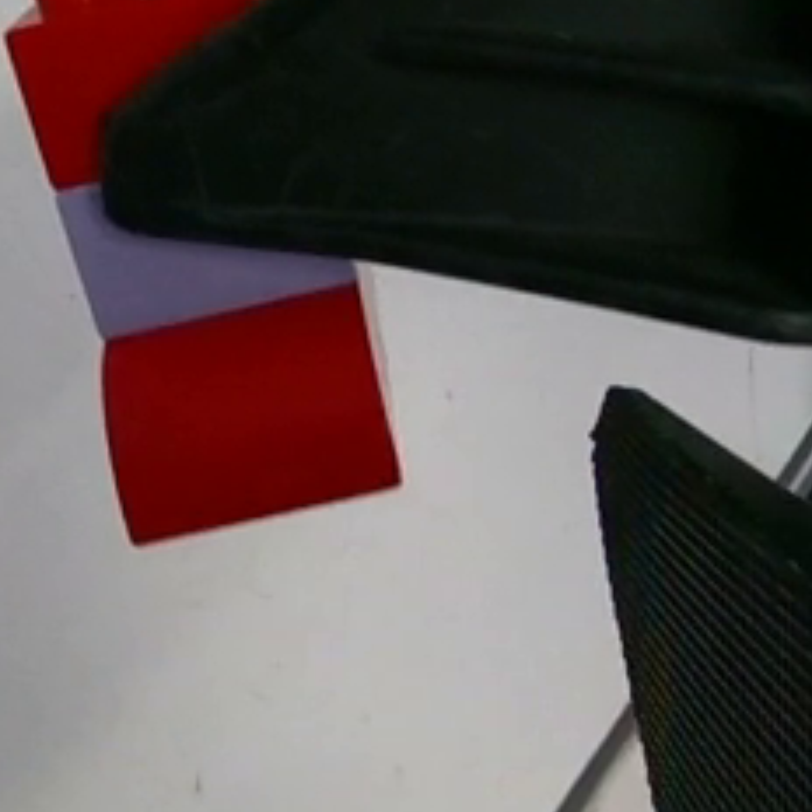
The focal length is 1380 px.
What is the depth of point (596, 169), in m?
0.14
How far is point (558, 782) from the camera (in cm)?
45.3
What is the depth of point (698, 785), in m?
0.11
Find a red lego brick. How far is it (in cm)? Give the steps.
Location: (239, 414)
Edges: (111, 446), (380, 384)
Size in pixels = √((380 − 111)² + (446 − 384)²) = 276 px
Actual size ≈ 3.1 cm
Depth = focal length × actual size / size in pixels = 1380 × 3.1 / 276 = 15.5 cm
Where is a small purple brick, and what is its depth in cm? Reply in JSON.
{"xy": [148, 281], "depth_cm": 15.5}
